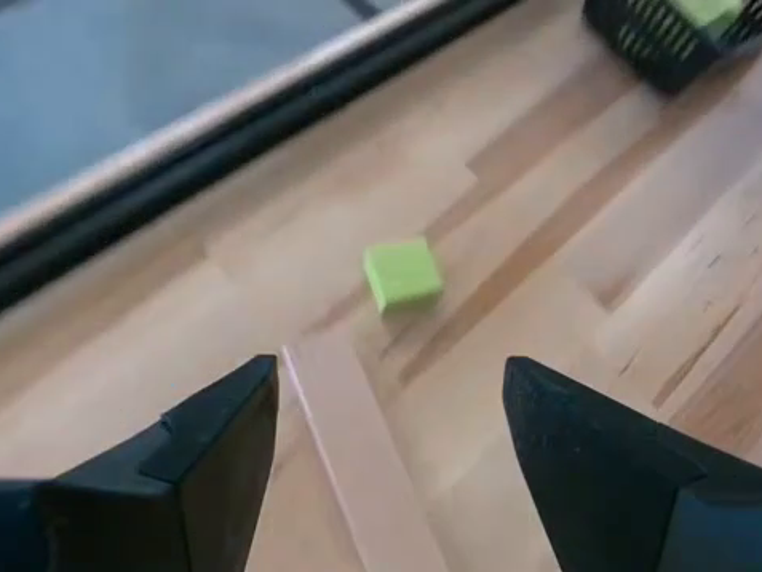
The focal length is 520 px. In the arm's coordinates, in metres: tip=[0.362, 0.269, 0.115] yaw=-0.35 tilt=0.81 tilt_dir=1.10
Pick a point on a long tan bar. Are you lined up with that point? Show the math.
Long tan bar: at (358, 456)
Spot straight below the gripper: (341, 463)
Gap right in the picture ~ 0.008 m
Gap up in the picture ~ 0.003 m
Picture right, in the arm's axes = (cos(yaw), sin(yaw)) = (cos(-0.35), sin(-0.35)) = (0.939, -0.343)
Picture up, in the arm's axes = (-sin(yaw), cos(yaw)) = (0.343, 0.939)
Move = gap right * picture right + gap up * picture up = 0.008 * (0.939, -0.343) + 0.003 * (0.343, 0.939) = (0.009, 0.000) m
Target = tip + move = (0.362, 0.269) + (0.009, 0.000) = (0.371, 0.269) m
Distance to move = sqrt(0.009**2 + 0.000**2) = 0.009 m
Lined up (within 0.02 m)? 0.009 < 0.02, so yes
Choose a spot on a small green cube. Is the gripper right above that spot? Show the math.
Small green cube: at (401, 274)
Spot straight below the gripper: (341, 463)
Gap right in the picture ~ 0.027 m
Gap up in the picture ~ 0.086 m
Picture right, in the arm's axes = (cos(yaw), sin(yaw)) = (cos(-0.35), sin(-0.35)) = (0.939, -0.343)
Picture up, in the arm's axes = (-sin(yaw), cos(yaw)) = (0.343, 0.939)
Move = gap right * picture right + gap up * picture up = 0.027 * (0.939, -0.343) + 0.086 * (0.343, 0.939) = (0.055, 0.071) m
Target = tip + move = (0.362, 0.269) + (0.055, 0.071) = (0.417, 0.340) m
Distance to move = sqrt(0.055**2 + 0.071**2) = 0.090 m
Lined up (within 0.02 m)? 0.090 >= 0.02, so no
